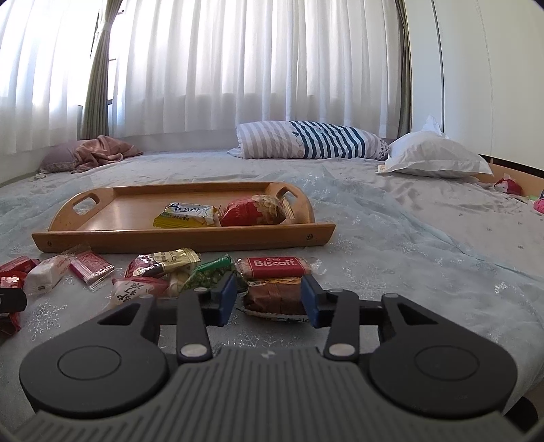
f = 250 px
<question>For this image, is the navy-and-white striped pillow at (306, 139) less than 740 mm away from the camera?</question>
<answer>No</answer>
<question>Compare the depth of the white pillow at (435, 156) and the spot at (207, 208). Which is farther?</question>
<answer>white pillow at (435, 156)</answer>
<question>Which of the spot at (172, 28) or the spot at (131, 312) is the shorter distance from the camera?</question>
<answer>spot at (131, 312)</answer>
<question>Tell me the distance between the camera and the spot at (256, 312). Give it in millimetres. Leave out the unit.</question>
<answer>158</answer>
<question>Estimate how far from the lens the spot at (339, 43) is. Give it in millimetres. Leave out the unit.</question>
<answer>1523</answer>
